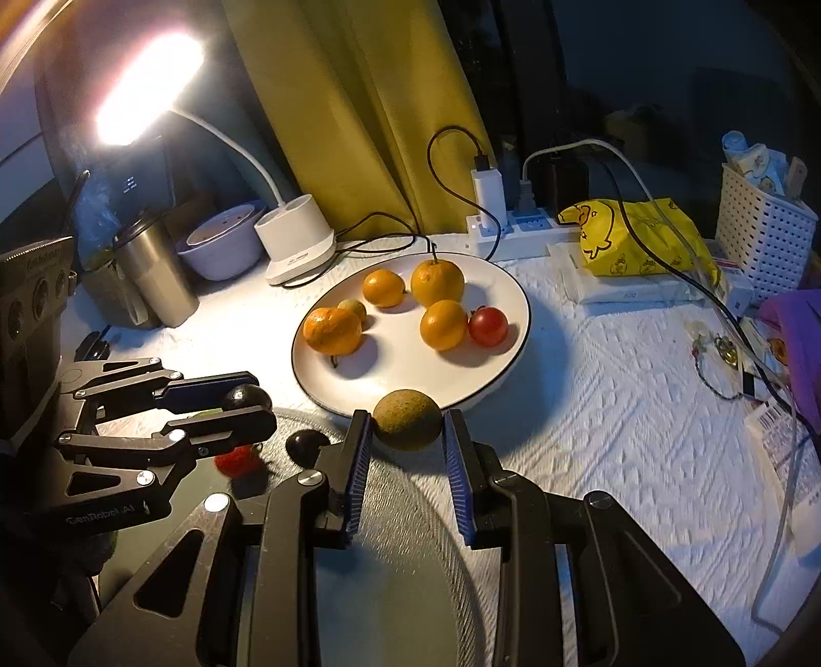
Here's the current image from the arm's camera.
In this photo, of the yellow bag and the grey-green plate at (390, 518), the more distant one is the yellow bag.
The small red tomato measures 28mm across.
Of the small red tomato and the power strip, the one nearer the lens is the small red tomato.
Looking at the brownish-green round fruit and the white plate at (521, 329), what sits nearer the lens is the brownish-green round fruit.
